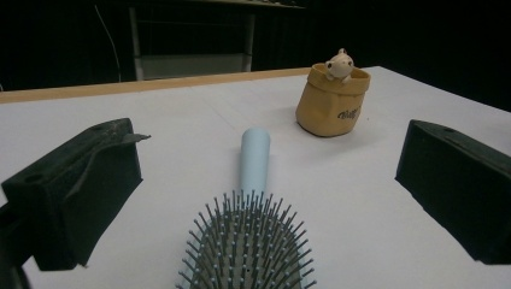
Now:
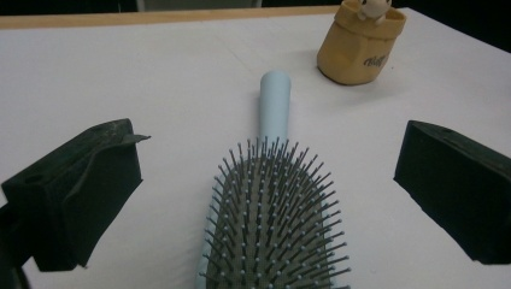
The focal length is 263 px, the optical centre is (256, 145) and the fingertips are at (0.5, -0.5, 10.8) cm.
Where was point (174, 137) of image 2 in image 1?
[155, 194]
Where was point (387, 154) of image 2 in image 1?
[366, 200]
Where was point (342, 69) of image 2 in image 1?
[319, 123]
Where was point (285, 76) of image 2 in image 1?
[264, 132]
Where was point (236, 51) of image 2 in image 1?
[221, 111]
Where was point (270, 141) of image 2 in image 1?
[246, 193]
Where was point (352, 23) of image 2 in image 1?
[322, 83]
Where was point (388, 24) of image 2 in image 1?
[355, 82]
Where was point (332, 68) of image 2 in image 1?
[309, 122]
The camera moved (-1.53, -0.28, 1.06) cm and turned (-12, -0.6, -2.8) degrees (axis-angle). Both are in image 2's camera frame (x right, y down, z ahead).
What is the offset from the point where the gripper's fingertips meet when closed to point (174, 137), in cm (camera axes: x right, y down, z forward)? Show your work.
In image 1: (155, 194)
Lens distortion: small
Corrected for the turn = (155, 194) rotated by (12, 0.6, 2.8) degrees = (159, 133)
Parallax in x = 159 − 174 = -15 px
Pixels from centre = 159 − 256 = -97 px
Depth = (focal length × move right − pixels from centre × move ahead) / parallax = (263 × (-1.53) − (-97) × 1.06) / (-15) = (-402.39 − (-102.82)) / (-15) = -299.57 / (-15) = 20.0 cm
Right of the camera = (x − centre x) × depth / focal length = (174 − 256) × 20.0 / 263 = -6.2 cm
Down from the camera = (y − centre y) × depth / focal length = (137 − 145) × 20.0 / 263 = -0.6 cm
From the fingertips = (right, down, depth) − fingertips = (-6.2, -0.6, 20.0) − (0.5, -0.5, 10.8) = (-6.7, -0.1, 9.2) cm
Is that point where the fingertips would close? no
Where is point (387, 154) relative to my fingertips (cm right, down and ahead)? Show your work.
In image 1: (366, 200)
Lens distortion: small
Corrected for the turn = (366, 200) rotated by (12, 0.6, 2.8) degrees = (365, 150)
Parallax in x = 365 − 387 = -22 px
Pixels from centre = 365 − 256 = 109 px
Depth = (focal length × move right − pixels from centre × move ahead) / parallax = (263 × (-1.53) − 109 × 1.06) / (-22) = (-402.39 − 115.54) / (-22) = -517.93 / (-22) = 23.5 cm
Right of the camera = (x − centre x) × depth / focal length = (387 − 256) × 23.5 / 263 = 11.7 cm
Down from the camera = (y − centre y) × depth / focal length = (154 − 145) × 23.5 / 263 = 0.8 cm
From the fingertips = (right, down, depth) − fingertips = (11.7, 0.8, 23.5) − (0.5, -0.5, 10.8) = (11.2, 1.3, 12.7) cm
Is that point where the fingertips would close? no
